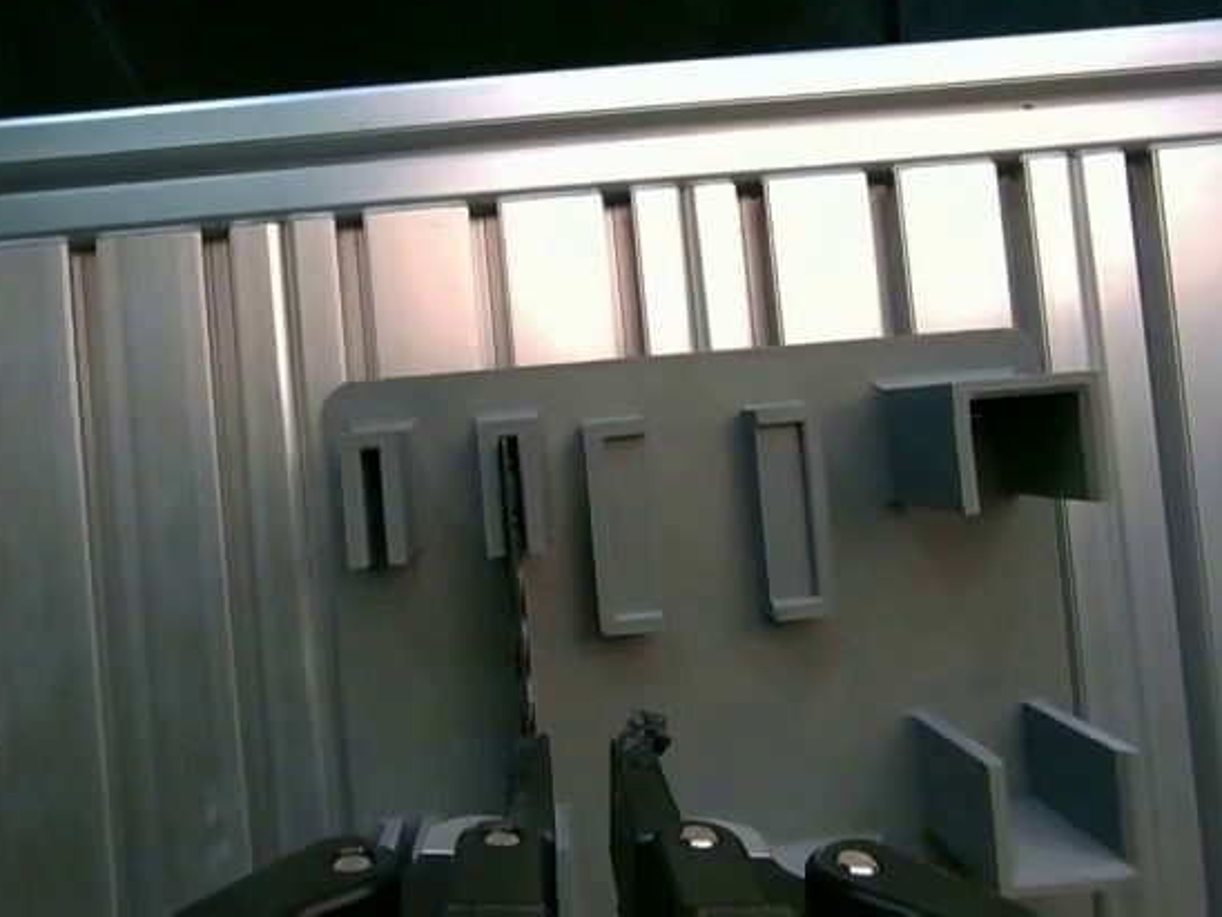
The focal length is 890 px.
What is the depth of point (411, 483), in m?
0.247
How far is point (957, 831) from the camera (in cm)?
23.0
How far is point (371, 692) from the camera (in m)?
0.251
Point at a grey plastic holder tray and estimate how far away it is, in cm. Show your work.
Position in the image: (794, 547)
Edges: (341, 667), (1061, 609)
Apparent size = √((1061 − 341)² + (667 − 609)²) = 722 px
Real size ≈ 20.8 cm
Distance = focal length × real size ÷ apparent size = 890 × 20.8 ÷ 722 = 25.6 cm
